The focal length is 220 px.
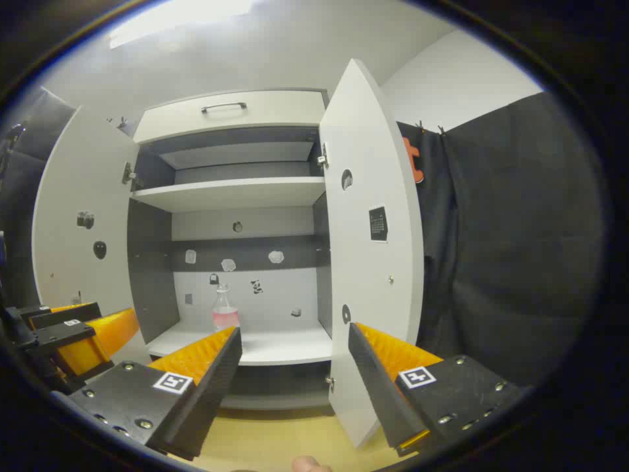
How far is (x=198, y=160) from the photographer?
58.5 cm

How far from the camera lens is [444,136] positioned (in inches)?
33.35

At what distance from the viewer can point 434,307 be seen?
0.791 metres

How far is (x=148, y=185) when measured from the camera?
0.466 metres

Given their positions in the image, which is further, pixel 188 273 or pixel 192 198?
pixel 188 273

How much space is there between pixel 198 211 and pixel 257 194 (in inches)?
11.12

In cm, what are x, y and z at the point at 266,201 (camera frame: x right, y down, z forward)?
(-14.3, -11.9, 62.0)

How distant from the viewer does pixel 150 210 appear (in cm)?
49.8

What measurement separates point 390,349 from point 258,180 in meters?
0.445

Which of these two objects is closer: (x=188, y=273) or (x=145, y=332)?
(x=145, y=332)

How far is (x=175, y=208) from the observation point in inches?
23.00

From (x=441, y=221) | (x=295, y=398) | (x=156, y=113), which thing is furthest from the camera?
(x=441, y=221)

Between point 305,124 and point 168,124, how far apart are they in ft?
1.224

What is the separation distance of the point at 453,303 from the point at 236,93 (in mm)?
1210

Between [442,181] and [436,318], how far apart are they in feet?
2.335

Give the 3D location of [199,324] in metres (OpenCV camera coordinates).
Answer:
(-0.387, 0.348, 0.585)

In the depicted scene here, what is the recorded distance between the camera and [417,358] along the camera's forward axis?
86 millimetres

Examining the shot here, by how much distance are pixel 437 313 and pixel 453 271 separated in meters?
0.233

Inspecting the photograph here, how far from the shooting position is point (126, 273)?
1.186 ft

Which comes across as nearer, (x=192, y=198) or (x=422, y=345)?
(x=192, y=198)

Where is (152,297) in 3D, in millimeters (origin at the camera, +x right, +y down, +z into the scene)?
(-487, 214, 474)

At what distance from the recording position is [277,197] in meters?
0.583

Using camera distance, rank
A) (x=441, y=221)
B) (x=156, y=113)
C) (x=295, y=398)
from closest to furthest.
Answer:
1. (x=156, y=113)
2. (x=295, y=398)
3. (x=441, y=221)
